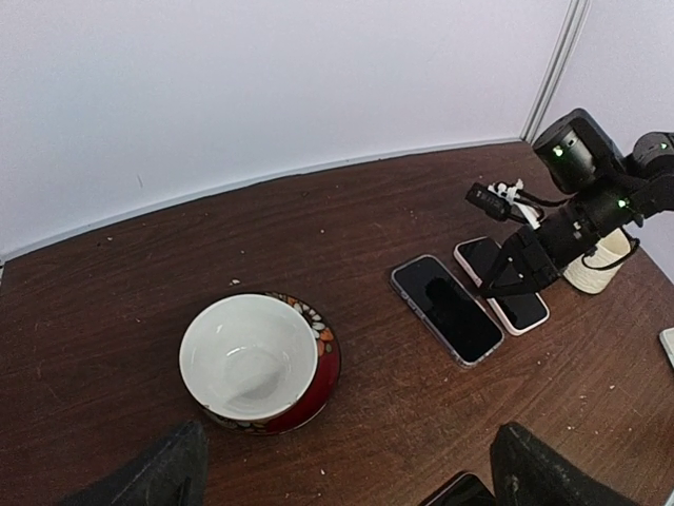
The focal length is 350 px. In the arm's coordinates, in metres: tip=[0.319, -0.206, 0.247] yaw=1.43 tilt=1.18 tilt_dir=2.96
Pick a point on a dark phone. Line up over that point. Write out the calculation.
Dark phone: at (438, 299)
Where the gripper would land: (322, 503)
Error right in the picture ≈ 0.129 m
Error up in the picture ≈ 0.228 m
Picture right, in the arm's axes = (cos(yaw), sin(yaw)) = (cos(1.43), sin(1.43)) = (0.140, 0.990)
Picture up, in the arm's axes = (-sin(yaw), cos(yaw)) = (-0.990, 0.140)
Move = error right × picture right + error up × picture up = 0.129 × (0.140, 0.990) + 0.228 × (-0.990, 0.140) = (-0.208, 0.160) m
Target = tip + move = (0.319, -0.206) + (-0.208, 0.160) = (0.111, -0.046) m
Length of the move = √((-0.208)² + 0.160²) = 0.262 m
Lined up to begin with (within 0.02 m)? 0.262 ≥ 0.02, so no
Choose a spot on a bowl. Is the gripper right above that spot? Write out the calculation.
Bowl: at (249, 353)
Where the gripper would land: (322, 503)
Error right in the picture ≈ -0.076 m
Error up in the picture ≈ 0.132 m
Picture right, in the arm's axes = (cos(yaw), sin(yaw)) = (cos(1.43), sin(1.43)) = (0.140, 0.990)
Picture up, in the arm's axes = (-sin(yaw), cos(yaw)) = (-0.990, 0.140)
Move = error right × picture right + error up × picture up = -0.076 × (0.140, 0.990) + 0.132 × (-0.990, 0.140) = (-0.141, -0.057) m
Target = tip + move = (0.319, -0.206) + (-0.141, -0.057) = (0.178, -0.263) m
Length of the move = √((-0.141)² + (-0.057)²) = 0.152 m
Lined up (within 0.02 m)? 0.152 ≥ 0.02, so no
